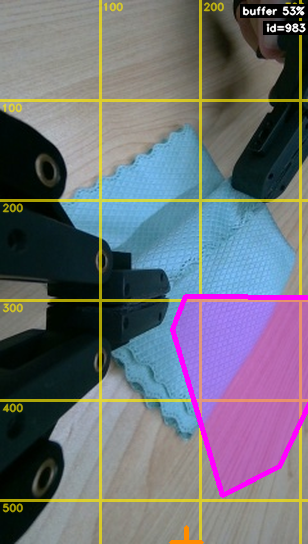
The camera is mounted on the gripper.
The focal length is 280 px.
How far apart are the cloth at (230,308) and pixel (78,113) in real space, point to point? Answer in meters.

0.127 metres

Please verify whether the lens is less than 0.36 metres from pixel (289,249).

yes

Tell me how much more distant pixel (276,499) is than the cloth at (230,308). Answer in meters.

0.026 metres

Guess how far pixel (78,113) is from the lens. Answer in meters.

0.136 metres

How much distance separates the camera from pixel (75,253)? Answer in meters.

0.062 metres

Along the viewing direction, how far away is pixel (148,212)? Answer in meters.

0.144 metres

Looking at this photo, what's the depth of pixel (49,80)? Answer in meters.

0.130 metres

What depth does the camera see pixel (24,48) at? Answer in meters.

0.126 metres

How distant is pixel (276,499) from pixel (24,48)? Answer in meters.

0.290 metres

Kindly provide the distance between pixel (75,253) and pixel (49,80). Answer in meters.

0.115 metres

